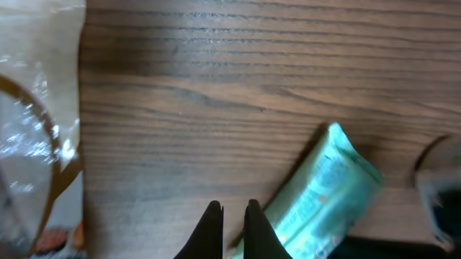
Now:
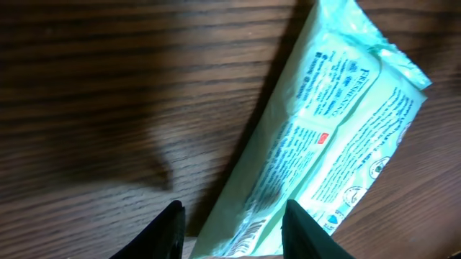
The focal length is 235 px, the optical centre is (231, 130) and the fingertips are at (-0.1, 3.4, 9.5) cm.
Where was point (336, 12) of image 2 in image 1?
[336, 138]
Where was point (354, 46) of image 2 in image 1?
[343, 155]
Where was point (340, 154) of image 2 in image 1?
[331, 210]
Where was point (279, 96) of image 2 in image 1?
[303, 170]
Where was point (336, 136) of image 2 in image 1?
[330, 199]
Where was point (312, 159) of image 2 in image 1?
[316, 209]
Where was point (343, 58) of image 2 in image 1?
[337, 160]
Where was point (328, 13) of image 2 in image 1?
[332, 137]
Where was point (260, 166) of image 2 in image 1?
[286, 205]
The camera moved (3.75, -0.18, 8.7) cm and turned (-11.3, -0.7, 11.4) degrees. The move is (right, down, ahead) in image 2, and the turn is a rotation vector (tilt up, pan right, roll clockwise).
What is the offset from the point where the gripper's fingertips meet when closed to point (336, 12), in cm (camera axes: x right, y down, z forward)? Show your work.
In image 1: (336, 138)
Lens distortion: small
Corrected for the turn = (336, 138) rotated by (11.3, 0.7, -11.4) degrees = (337, 70)
Shift in y = 70 - 12 = 58 px
Pixels from centre = 70 - 130 = -60 px
Depth = (focal length * move down - pixels from centre * move ahead) / shift = (235 * (-0.18) - (-60) * 8.7) / 58 = (-42.3 - (-522)) / 58 = 479.7 / 58 = 8.3 cm
Right of the camera = (x - centre x) * depth / focal length = (336 - 231) * 8.3 / 235 = 3.7 cm
Down from the camera = (y - centre y) * depth / focal length = (12 - 130) * 8.3 / 235 = -4.2 cm
From the fingertips = (right, down, depth) - fingertips = (3.7, -4.2, 8.3) - (-0.1, 3.4, 9.5) = (3.8, -7.6, -1.2) cm
Between the fingers? no
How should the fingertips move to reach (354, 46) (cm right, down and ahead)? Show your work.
In image 1: (343, 155)
Lens distortion: small
Corrected for the turn = (343, 155) rotated by (11.3, 0.7, -11.4) degrees = (346, 86)
Shift in y = 86 - 46 = 40 px
Pixels from centre = 86 - 130 = -44 px
Depth = (focal length * move down - pixels from centre * move ahead) / shift = (235 * (-0.18) - (-44) * 8.7) / 40 = (-42.3 - (-382.8)) / 40 = 340.5 / 40 = 8.5 cm
Right of the camera = (x - centre x) * depth / focal length = (354 - 231) * 8.5 / 235 = 4.4 cm
Down from the camera = (y - centre y) * depth / focal length = (46 - 130) * 8.5 / 235 = -3.0 cm
From the fingertips = (right, down, depth) - fingertips = (4.4, -3.0, 8.5) - (-0.1, 3.4, 9.5) = (4.5, -6.4, -1.0) cm
Between the fingers? no
